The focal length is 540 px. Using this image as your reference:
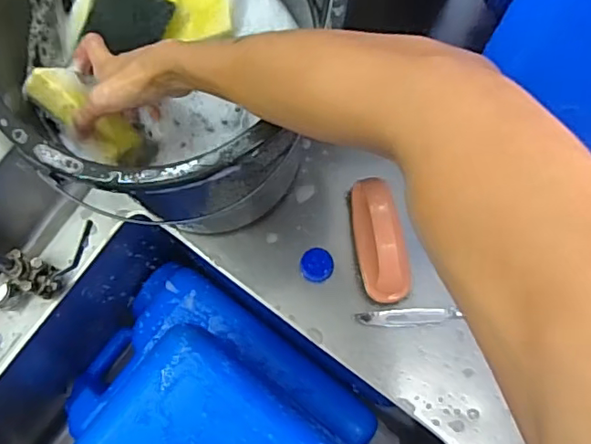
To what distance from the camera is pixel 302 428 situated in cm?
57.6

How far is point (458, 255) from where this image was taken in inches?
9.84

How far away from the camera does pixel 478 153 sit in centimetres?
25.8

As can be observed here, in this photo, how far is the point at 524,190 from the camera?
0.23m

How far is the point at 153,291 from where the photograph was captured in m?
0.80

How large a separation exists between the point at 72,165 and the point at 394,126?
9.67 inches

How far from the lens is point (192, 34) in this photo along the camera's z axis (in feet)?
1.87

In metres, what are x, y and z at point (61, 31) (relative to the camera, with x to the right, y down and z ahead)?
(-0.233, -0.180, 0.547)

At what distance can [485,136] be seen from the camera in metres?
0.26

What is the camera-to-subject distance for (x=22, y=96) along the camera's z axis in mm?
482

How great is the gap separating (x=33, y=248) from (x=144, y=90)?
1.055ft

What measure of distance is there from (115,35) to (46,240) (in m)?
0.28

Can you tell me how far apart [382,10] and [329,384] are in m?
0.49

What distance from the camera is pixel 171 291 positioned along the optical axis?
0.79m

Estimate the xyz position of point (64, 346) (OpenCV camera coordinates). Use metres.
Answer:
(-0.340, 0.183, 0.733)

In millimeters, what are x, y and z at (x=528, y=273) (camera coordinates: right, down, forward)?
(89, 22, 217)

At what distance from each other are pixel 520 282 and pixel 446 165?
7.2 cm
